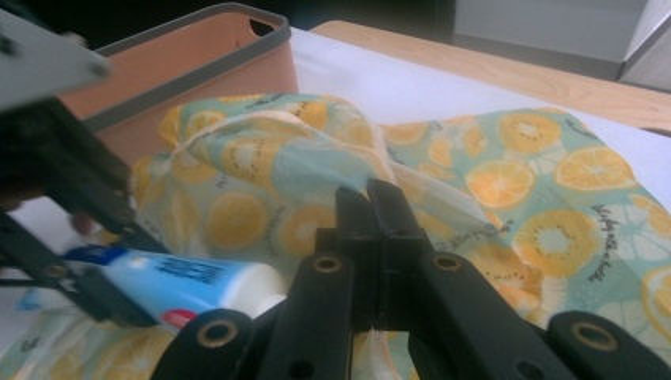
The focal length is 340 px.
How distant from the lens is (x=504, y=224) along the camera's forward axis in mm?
222

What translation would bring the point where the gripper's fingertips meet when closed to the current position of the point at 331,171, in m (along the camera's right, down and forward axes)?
(-0.010, -0.015, 0.014)

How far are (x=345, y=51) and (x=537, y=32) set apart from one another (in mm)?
1431

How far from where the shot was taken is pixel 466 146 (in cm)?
27.9

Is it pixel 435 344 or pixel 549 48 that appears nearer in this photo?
pixel 435 344

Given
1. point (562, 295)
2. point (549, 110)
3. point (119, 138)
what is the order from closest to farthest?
point (562, 295) < point (549, 110) < point (119, 138)

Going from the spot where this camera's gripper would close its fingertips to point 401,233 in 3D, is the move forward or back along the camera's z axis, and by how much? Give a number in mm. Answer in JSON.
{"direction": "back", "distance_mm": 30}

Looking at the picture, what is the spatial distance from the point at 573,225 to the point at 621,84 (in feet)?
0.779

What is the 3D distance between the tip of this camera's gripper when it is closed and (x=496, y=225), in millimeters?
146

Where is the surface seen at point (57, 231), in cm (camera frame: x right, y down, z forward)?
(-25.4, 3.8, 31.3)

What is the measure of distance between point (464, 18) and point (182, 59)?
1.622 m

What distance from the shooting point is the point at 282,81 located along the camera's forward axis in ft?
1.399

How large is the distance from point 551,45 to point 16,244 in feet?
6.083

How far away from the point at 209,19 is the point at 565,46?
155.6 cm

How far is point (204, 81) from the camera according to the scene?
35.8 cm

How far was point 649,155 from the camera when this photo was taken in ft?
0.842

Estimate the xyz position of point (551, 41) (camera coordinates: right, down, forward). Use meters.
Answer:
(0.947, -0.649, 1.484)

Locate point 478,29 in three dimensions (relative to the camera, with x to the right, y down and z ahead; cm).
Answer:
(71.2, -79.6, 168.0)

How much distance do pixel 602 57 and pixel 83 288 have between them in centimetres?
182.8

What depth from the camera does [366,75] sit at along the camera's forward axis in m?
0.426

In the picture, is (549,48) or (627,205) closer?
(627,205)

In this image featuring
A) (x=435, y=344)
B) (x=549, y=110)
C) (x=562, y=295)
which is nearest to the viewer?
(x=435, y=344)

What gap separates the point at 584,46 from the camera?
55.46 inches

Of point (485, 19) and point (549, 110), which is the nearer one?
point (549, 110)

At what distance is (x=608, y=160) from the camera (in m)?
0.219

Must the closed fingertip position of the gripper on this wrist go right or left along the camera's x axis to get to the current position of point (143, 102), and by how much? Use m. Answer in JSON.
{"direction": "left", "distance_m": 0.186}

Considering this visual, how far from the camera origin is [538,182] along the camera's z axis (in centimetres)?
23.4
